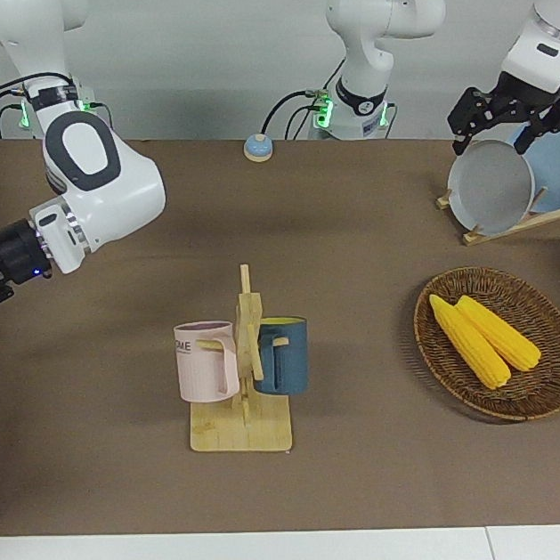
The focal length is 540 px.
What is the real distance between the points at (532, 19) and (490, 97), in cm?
10.9
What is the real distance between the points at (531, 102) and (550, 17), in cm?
10.9
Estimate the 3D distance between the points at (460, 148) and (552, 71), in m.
0.189
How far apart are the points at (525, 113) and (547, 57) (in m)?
0.135
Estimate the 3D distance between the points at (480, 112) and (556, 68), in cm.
14.7
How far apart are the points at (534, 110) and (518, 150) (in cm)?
9.4
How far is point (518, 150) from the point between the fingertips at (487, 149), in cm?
4.3
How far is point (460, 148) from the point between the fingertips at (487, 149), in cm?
5.1
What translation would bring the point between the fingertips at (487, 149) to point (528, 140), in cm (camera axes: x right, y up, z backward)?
4.5, 0.8, 2.5
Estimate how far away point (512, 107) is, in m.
0.702
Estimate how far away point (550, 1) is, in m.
0.590
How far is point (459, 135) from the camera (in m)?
0.754
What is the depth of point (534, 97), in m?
0.662
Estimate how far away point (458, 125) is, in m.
0.728
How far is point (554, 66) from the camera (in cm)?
58.9
